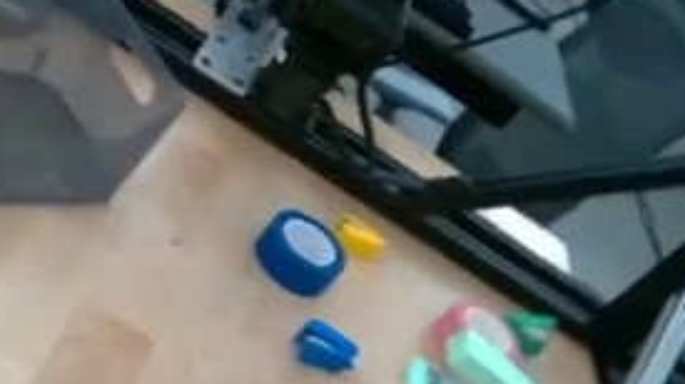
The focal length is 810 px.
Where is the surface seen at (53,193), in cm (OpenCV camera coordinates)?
(-17.2, 0.0, 46.3)

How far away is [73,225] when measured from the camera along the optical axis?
1.536ft

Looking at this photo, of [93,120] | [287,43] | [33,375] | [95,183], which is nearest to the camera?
[33,375]

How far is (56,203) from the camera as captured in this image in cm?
47.1

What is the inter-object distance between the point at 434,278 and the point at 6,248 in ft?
1.239

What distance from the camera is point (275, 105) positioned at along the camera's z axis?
0.694 meters

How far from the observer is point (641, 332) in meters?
0.751

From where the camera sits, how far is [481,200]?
0.711m

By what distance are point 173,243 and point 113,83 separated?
11.4cm

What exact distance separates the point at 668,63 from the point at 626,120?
0.127 metres

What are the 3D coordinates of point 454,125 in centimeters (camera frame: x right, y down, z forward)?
(12.9, -7.6, 103.1)

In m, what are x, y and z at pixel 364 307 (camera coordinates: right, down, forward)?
(0.015, 0.085, 0.598)

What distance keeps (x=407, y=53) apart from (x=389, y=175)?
1.013ft

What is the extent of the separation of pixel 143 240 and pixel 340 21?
0.247 metres

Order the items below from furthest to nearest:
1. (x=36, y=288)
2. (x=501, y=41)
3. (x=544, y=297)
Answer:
(x=501, y=41) > (x=544, y=297) > (x=36, y=288)

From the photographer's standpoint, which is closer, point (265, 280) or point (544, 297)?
point (265, 280)

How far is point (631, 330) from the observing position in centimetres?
75.4

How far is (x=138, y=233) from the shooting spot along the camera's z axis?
1.643 feet

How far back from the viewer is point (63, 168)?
451mm

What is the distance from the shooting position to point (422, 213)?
0.720 m

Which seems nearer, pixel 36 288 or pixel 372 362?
pixel 36 288

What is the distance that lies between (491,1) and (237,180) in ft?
2.367

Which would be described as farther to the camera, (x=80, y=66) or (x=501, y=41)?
(x=501, y=41)
